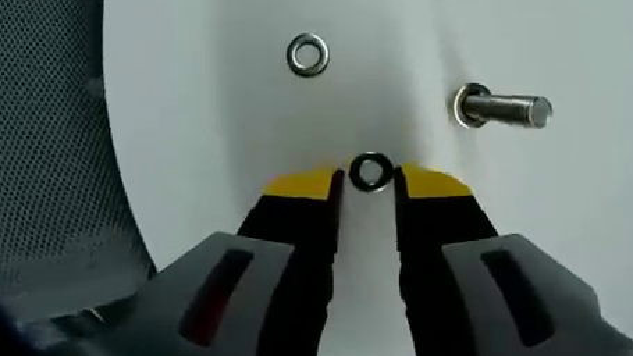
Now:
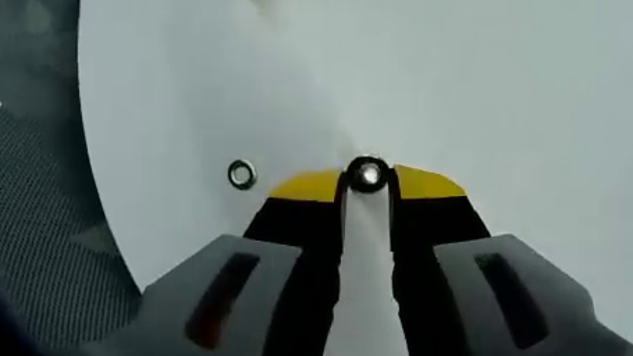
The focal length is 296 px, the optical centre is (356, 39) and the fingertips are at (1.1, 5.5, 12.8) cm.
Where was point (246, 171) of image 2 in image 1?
[315, 51]
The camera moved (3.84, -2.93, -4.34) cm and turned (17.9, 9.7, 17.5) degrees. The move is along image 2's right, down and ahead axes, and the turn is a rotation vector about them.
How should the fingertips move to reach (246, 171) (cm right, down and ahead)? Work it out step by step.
Match in image 1: (315, 51)
Lens distortion: too large to triangulate
Depth ≈ 16.2 cm
Right of the camera ≈ -6.8 cm
Down from the camera ≈ 8.2 cm
Offset = (right, down, depth) − fingertips = (-6.8, 8.2, 16.2) − (1.1, 5.5, 12.8) = (-7.9, 2.7, 3.4) cm
Between the fingers? no
